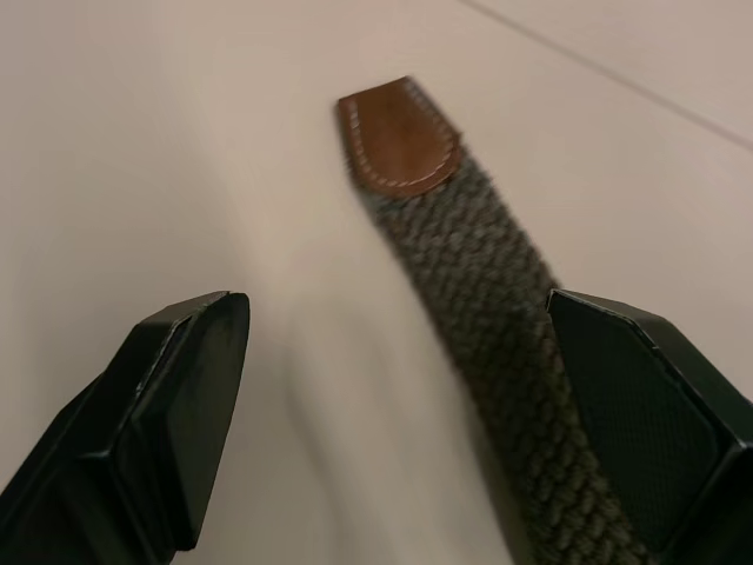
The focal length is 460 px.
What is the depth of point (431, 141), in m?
0.132
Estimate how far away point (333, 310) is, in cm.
12.4
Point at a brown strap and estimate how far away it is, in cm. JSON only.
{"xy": [404, 146], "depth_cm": 13.2}
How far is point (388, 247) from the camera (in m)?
0.131
